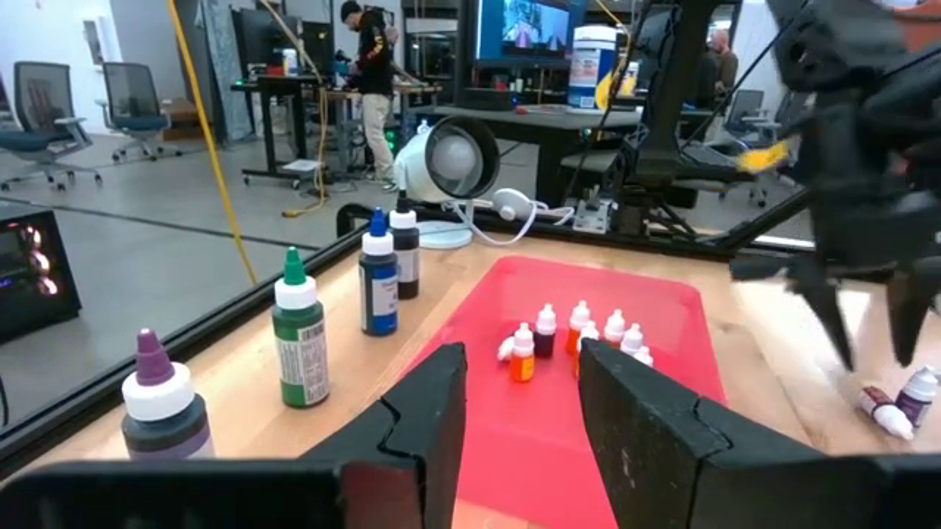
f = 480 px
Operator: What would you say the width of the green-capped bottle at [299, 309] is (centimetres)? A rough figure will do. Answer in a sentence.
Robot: The physical width of the green-capped bottle at [299, 309] comes out to 3 centimetres.
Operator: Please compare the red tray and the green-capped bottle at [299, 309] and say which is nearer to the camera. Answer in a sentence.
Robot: Of the red tray and the green-capped bottle at [299, 309], the one in front from the camera's view is the red tray.
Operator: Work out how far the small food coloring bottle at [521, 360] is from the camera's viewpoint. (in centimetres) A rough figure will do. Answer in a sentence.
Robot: Looking through the camera, the small food coloring bottle at [521, 360] is about 38 centimetres away.
